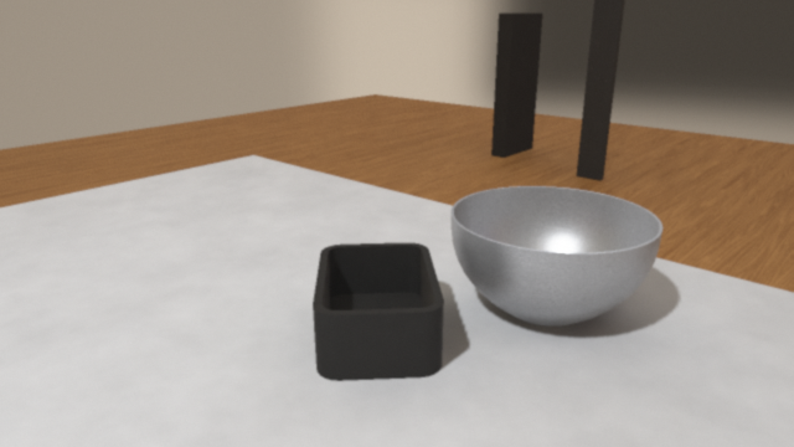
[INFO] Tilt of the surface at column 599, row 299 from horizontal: 65 degrees
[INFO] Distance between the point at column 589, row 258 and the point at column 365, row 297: 0.184 m
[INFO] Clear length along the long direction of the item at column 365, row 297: 0.106 m
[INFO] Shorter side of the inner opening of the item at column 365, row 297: 0.073 m
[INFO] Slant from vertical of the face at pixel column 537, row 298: 24 degrees
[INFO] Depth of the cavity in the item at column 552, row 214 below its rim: 0.076 m
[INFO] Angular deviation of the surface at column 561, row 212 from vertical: 11 degrees
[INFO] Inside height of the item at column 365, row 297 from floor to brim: 0.042 m
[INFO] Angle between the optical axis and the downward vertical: 70 degrees
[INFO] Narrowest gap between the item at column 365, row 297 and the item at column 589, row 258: 0.019 m
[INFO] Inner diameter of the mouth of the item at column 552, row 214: 0.150 m
